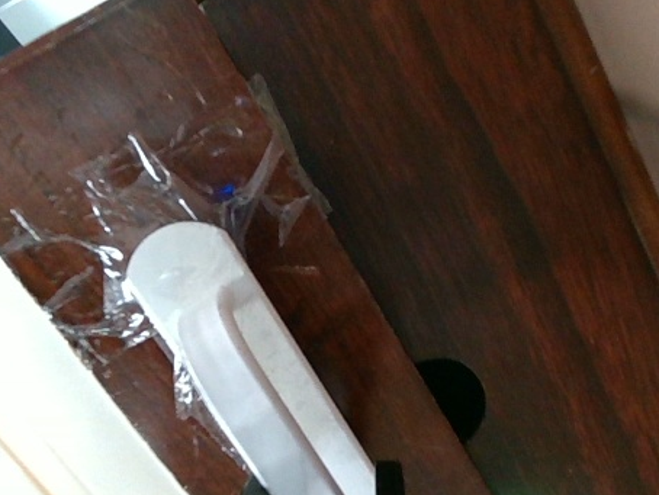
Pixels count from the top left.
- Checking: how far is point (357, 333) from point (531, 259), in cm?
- Estimated: 8.5 cm.
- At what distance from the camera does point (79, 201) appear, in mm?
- It's roughly 152 mm from the lens.
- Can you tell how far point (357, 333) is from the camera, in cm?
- 17.1 cm from the camera.
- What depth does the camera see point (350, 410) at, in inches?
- Depth: 6.8 in.
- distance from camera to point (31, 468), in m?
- It's about 0.213 m away.
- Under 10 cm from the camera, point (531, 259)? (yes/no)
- No
